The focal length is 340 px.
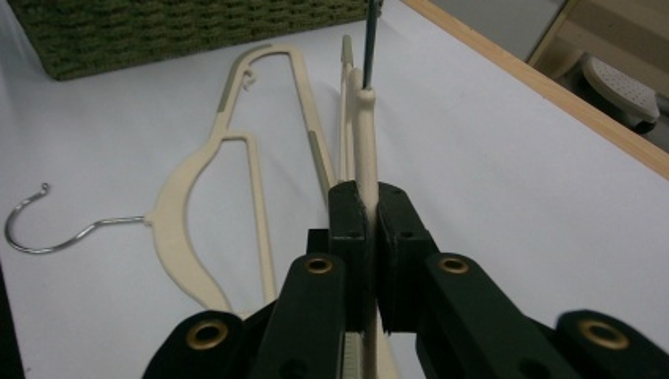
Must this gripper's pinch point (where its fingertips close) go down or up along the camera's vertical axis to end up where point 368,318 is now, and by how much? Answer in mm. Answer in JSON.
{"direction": "down", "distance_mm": 26}

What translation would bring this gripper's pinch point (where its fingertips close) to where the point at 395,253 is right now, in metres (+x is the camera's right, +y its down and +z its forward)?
(0.005, 0.006, -0.033)

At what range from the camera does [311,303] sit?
0.201 ft

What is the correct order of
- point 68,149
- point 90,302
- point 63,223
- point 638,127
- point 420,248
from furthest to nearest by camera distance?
1. point 638,127
2. point 68,149
3. point 63,223
4. point 90,302
5. point 420,248

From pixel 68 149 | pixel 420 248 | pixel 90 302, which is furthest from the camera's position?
pixel 68 149

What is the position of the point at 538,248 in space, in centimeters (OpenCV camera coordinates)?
(15.6, 4.4, 25.8)

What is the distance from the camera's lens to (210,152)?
0.262 meters

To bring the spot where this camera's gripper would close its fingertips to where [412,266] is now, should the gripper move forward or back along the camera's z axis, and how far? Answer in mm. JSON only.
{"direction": "back", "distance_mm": 33}

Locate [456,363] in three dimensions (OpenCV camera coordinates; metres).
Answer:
(0.022, 0.031, 0.060)

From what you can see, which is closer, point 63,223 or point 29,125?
point 63,223

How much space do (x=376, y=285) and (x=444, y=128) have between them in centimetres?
27.1

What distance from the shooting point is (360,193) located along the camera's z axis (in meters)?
0.100

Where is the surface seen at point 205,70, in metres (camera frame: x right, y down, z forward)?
(-0.122, -0.115, 0.327)

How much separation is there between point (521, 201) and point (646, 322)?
0.112 m

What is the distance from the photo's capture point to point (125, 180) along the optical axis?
23.7cm

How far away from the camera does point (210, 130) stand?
280 millimetres

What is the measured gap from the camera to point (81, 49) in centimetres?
28.0

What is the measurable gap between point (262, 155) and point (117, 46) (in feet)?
0.536

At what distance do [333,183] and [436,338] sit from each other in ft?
0.641

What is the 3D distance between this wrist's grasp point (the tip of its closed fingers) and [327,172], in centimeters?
15.7

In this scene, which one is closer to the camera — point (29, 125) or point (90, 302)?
point (90, 302)

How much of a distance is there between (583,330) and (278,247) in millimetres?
186

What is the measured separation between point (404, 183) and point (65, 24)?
11.53 inches

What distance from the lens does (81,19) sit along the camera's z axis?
267 mm

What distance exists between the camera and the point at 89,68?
0.291 m

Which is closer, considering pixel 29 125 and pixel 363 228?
pixel 363 228

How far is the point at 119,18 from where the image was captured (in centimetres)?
28.0
